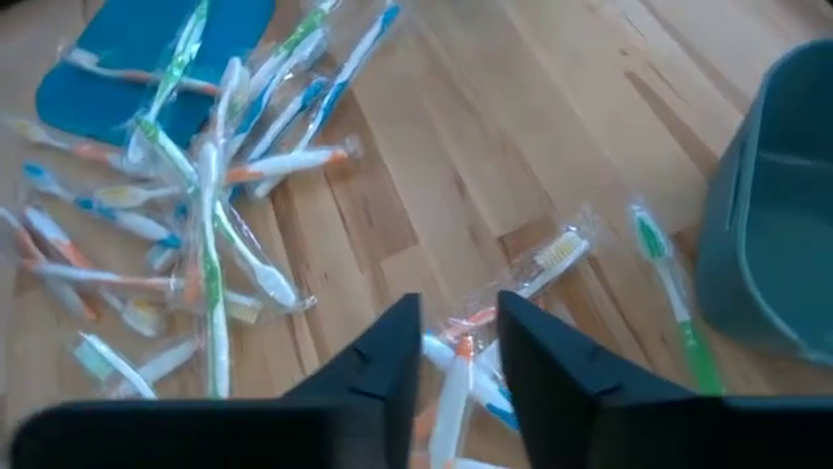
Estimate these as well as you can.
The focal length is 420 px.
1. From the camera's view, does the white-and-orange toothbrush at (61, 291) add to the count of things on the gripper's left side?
Yes
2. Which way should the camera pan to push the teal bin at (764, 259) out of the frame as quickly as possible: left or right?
Left
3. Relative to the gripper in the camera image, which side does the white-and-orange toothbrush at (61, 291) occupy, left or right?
Left
